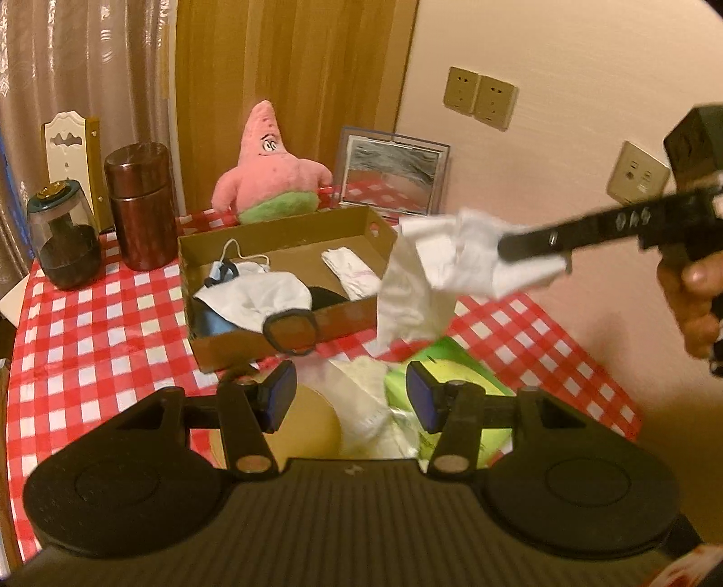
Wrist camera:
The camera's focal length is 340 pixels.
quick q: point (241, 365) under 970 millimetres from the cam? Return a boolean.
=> true
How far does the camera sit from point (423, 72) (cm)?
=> 63.3 centimetres
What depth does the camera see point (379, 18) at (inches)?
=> 21.5 inches
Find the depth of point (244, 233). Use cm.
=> 52.0 centimetres
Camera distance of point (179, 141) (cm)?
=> 53.3 centimetres
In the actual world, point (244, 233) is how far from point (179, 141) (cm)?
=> 24.2 centimetres
